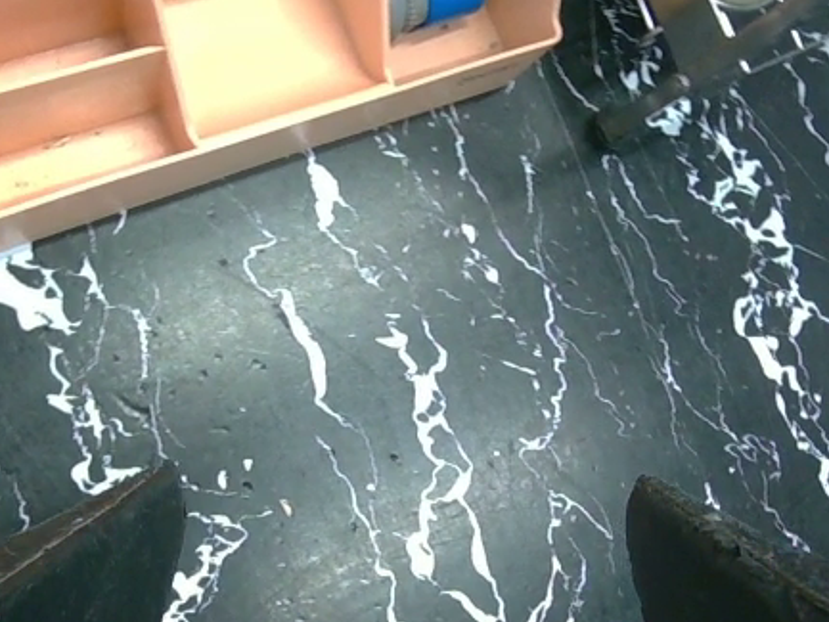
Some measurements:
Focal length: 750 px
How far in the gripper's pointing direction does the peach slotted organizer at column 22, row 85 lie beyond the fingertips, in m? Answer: 0.135 metres
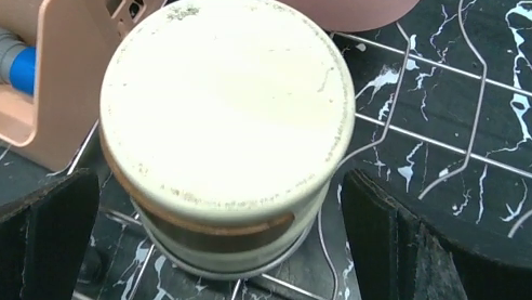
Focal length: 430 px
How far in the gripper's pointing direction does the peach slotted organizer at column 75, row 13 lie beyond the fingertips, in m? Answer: 0.082 metres
